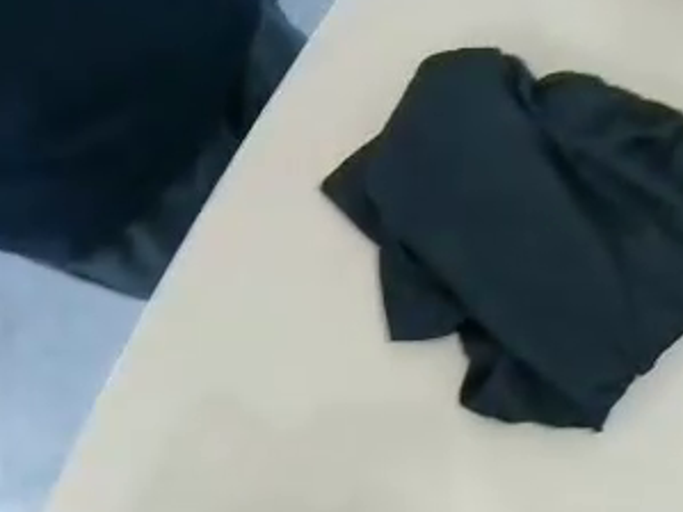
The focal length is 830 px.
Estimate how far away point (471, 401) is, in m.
0.516
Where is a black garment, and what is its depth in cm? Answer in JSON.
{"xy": [556, 220], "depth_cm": 49.0}
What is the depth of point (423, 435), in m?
0.527
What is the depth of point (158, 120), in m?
0.622
